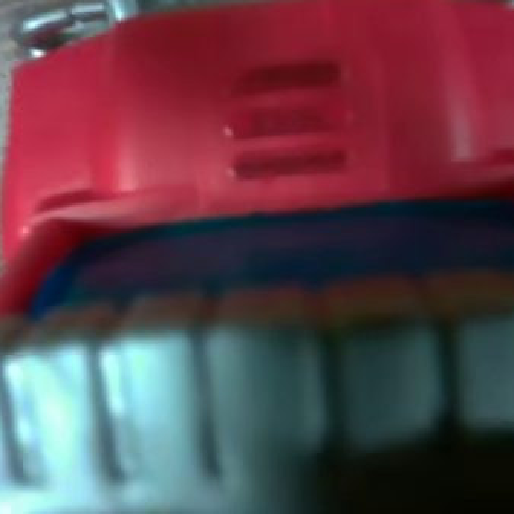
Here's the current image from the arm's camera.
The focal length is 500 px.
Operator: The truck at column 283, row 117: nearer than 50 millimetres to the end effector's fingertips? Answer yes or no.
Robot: no
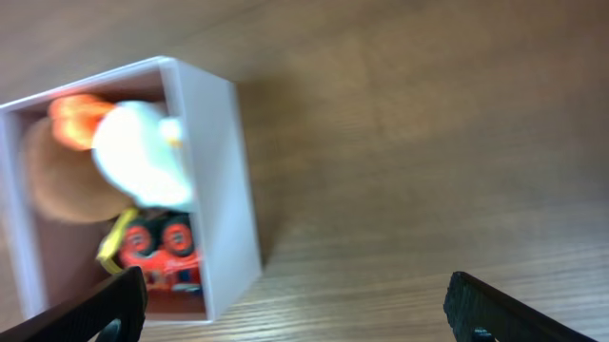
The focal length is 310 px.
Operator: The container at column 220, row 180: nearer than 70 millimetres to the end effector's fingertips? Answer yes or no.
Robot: no
